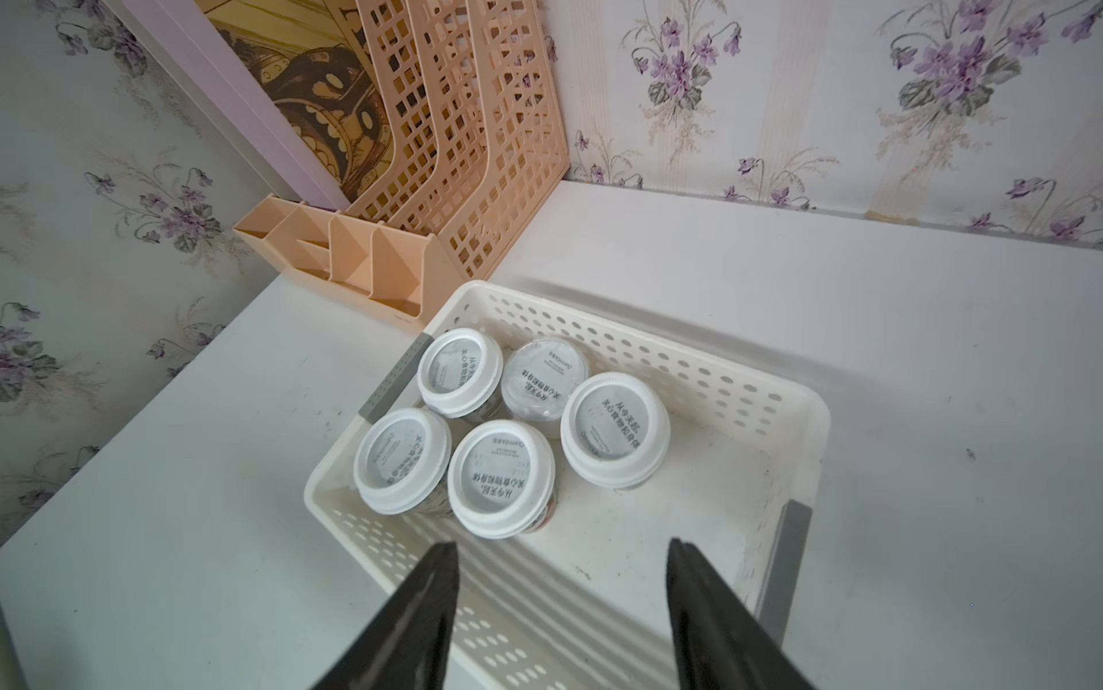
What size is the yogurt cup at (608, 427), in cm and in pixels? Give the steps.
Actual span ~ 6.9 cm
Edge pixels: (564, 412), (667, 449)
Apparent span = sqrt((667 - 564)**2 + (449 - 412)**2) = 109 px
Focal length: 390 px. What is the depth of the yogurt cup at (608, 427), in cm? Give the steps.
Distance = focal length * actual span / apparent span = 390 * 6.9 / 109 = 24.7 cm
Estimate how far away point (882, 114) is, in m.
0.36
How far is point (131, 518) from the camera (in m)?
0.41
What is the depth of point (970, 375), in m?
0.29
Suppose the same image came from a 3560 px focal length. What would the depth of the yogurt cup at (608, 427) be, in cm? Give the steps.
Distance = focal length * actual span / apparent span = 3560 * 6.9 / 109 = 225.4 cm
